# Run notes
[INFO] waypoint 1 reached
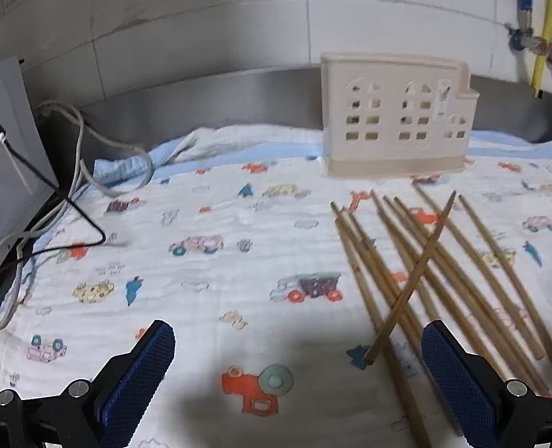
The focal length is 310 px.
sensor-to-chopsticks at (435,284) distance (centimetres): 21.2
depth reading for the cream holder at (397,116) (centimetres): 30.0
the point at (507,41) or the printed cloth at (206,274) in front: printed cloth at (206,274)
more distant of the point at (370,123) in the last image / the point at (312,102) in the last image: point at (312,102) in the last image
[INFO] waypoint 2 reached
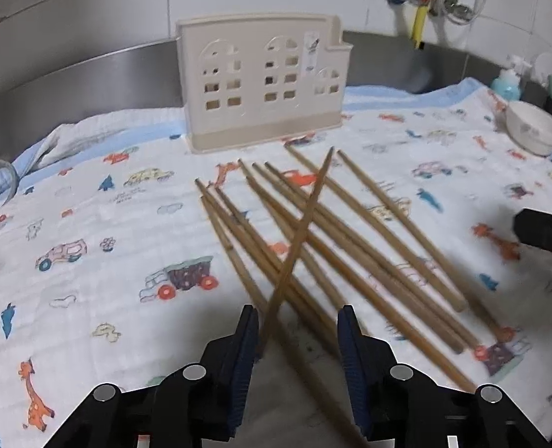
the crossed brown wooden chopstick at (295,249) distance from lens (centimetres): 21.1
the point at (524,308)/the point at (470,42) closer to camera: point at (524,308)
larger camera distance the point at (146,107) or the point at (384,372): point at (146,107)
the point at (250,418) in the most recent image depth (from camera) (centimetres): 12.8
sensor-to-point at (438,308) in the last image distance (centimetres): 17.3
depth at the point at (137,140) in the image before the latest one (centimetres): 43.1
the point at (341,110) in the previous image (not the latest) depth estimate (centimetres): 30.1
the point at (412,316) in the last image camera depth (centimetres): 17.2
